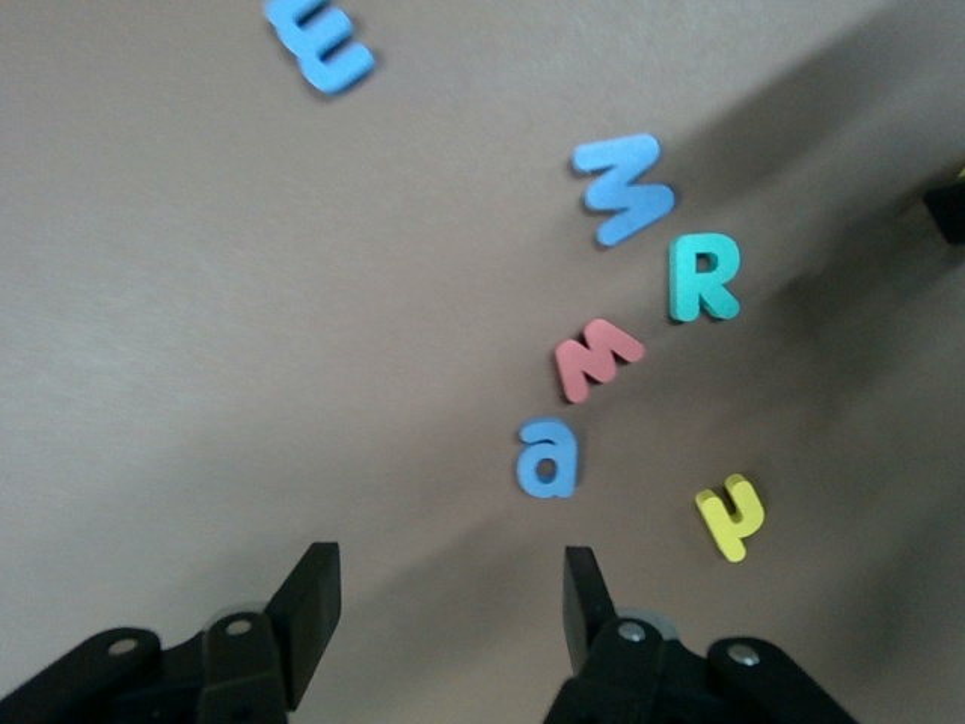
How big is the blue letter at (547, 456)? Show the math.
Physical size ≈ 3.4 cm
Opposite edges: (547, 418), (547, 496)
Size in pixels = 496 - 418 = 78 px
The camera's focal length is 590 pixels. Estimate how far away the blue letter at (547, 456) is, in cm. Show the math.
Distance = focal length * physical size / size in pixels = 590 * 3.4 / 78 = 25.7 cm
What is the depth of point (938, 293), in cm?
24.0
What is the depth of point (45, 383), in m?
0.236
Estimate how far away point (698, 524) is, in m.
0.258
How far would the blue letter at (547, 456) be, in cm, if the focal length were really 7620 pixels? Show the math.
Distance = focal length * physical size / size in pixels = 7620 * 3.4 / 78 = 332.2 cm
